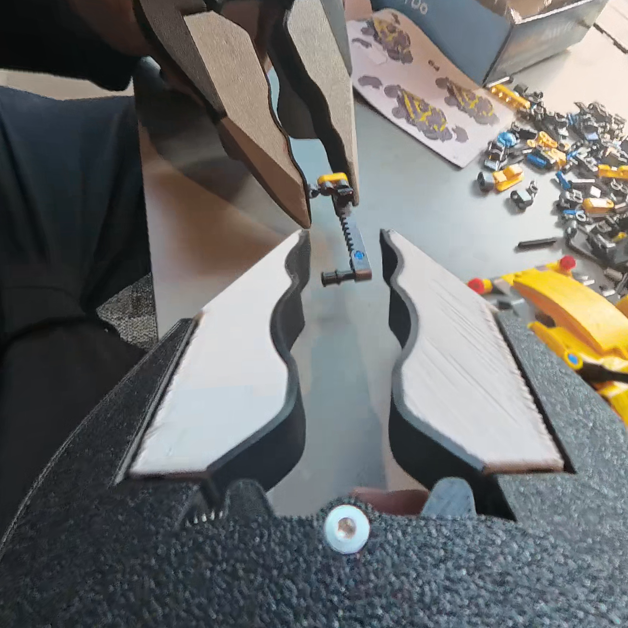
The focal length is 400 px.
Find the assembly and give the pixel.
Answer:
[350,252]

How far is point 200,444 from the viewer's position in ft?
0.232

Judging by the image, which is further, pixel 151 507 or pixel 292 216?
pixel 292 216

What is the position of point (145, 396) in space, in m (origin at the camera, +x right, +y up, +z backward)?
(-0.031, -0.014, -0.080)

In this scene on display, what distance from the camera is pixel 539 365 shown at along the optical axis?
0.079 meters

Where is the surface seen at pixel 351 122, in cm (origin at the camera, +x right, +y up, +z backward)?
(2.1, 10.1, -19.4)

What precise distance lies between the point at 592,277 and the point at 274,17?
245 mm

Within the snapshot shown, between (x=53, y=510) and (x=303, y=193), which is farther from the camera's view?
(x=303, y=193)

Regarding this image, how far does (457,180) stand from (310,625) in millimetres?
276

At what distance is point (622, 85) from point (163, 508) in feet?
1.925

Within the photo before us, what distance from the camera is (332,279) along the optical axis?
0.184m

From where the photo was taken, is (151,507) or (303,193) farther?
(303,193)

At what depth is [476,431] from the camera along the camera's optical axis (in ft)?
0.225

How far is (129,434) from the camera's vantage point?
7.3cm

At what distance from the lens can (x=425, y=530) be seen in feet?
0.175

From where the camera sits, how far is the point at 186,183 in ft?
0.737

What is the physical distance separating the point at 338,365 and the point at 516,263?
138 mm

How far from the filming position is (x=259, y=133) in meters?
0.173
